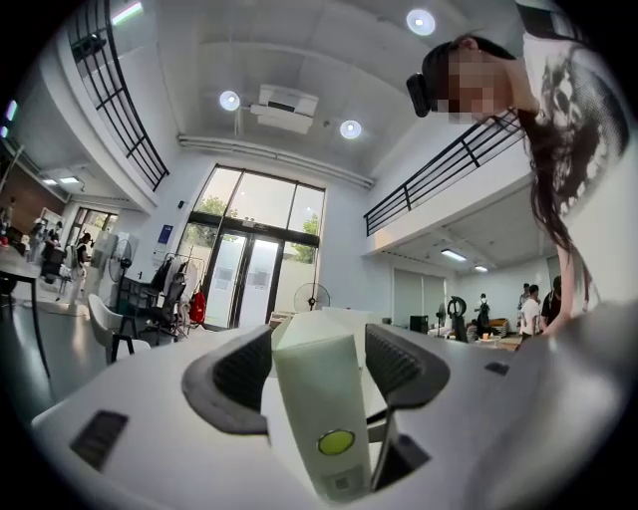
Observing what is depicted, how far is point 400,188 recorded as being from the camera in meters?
3.08

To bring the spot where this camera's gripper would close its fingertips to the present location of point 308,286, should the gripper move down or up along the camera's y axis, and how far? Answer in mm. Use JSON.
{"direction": "down", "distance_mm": 728}

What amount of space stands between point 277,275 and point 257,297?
27.13 inches

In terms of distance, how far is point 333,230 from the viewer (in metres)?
3.98

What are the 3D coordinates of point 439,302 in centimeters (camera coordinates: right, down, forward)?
(463.4, 193.8, 471.9)

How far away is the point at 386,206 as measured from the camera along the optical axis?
3.57m

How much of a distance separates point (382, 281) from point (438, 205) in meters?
2.57

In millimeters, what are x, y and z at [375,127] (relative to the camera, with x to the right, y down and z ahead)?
(1548, -3436, 3278)

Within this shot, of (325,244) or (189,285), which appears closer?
(189,285)

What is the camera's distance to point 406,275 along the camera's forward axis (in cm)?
443.7

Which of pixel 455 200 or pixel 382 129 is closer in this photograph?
pixel 455 200

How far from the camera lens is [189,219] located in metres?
3.03

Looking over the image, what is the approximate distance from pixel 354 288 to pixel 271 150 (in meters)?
4.27

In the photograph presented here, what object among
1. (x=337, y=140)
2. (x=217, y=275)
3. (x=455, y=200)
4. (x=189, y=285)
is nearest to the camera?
(x=455, y=200)

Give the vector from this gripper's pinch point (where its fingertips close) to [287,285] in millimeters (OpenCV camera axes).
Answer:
(-764, 743, 3396)

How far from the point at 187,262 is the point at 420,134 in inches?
224.73

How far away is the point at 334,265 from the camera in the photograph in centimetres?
371.0

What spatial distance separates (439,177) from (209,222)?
5091 mm

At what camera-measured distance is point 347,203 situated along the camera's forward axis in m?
4.39

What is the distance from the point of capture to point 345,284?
364.7cm

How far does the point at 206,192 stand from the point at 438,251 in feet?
21.88

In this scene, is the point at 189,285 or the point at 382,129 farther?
the point at 382,129

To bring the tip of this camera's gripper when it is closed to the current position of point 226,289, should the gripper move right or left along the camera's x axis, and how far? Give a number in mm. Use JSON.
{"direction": "left", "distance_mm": 2091}

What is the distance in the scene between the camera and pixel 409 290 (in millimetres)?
4323

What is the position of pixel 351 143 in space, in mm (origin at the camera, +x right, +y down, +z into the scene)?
(978, -3292, 3905)

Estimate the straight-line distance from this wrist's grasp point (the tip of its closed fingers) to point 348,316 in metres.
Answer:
0.35

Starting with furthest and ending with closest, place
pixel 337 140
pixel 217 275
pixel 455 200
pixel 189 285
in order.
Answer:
pixel 337 140, pixel 217 275, pixel 189 285, pixel 455 200
